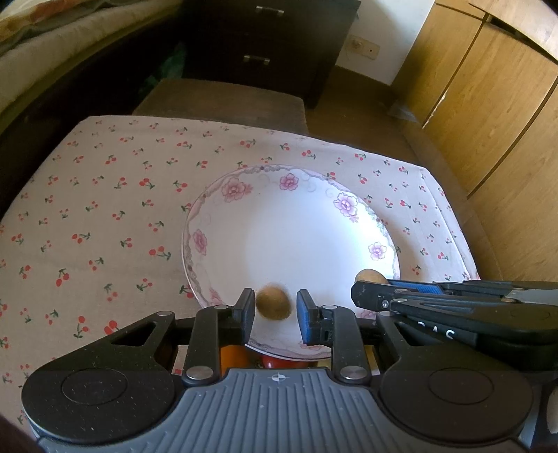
1. How far off is the plate near (244, 195) from whoever took this picture, in mm? No need to be exact. Return JSON.
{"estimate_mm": 242}
2. The point at (187, 222) vs the point at (167, 324): is the first one nearer the camera? Return JSON.
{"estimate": false}
3. Tell me how far into the scene the point at (190, 113) sits, measured from the camera. Use mm. No need to be exact. Return JSON.
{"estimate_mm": 341}
